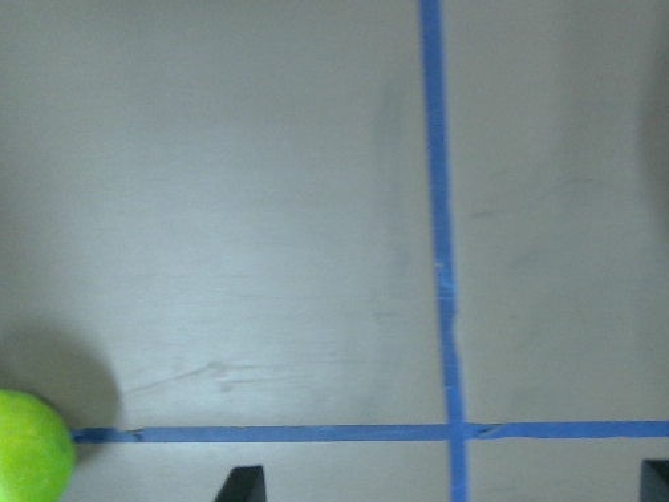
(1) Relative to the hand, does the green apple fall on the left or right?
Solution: left
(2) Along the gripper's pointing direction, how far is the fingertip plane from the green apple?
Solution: 0.148 metres
